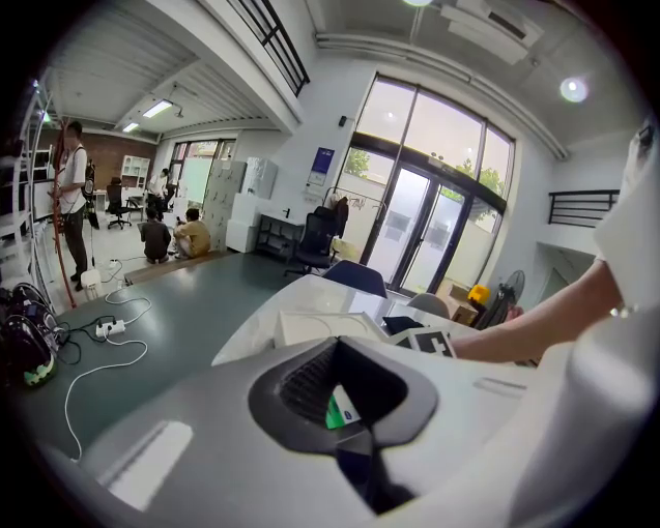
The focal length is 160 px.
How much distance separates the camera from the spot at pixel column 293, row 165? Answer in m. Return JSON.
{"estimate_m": 2.50}
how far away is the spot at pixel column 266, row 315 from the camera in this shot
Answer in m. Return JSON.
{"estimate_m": 0.40}
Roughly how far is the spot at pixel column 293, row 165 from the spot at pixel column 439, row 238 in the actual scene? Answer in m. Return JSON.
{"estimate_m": 3.06}
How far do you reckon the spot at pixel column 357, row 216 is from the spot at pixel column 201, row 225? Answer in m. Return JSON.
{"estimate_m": 2.72}
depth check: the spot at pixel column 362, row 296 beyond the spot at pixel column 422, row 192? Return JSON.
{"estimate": false}
